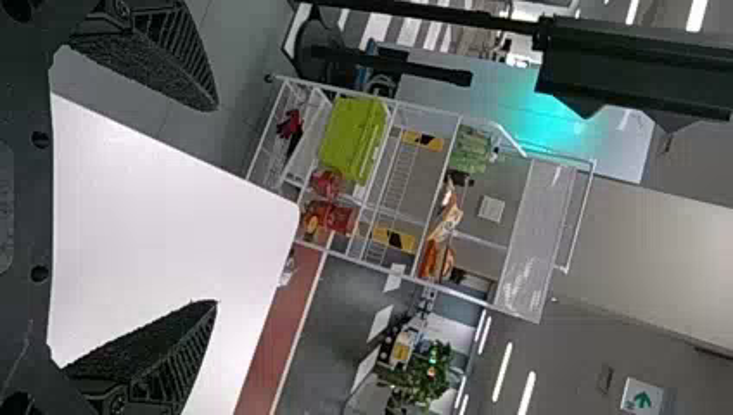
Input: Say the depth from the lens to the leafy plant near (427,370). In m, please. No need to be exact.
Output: Approximately 9.0 m.
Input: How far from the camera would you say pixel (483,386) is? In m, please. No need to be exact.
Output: Approximately 9.2 m.
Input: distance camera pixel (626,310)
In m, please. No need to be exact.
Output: Approximately 1.9 m.
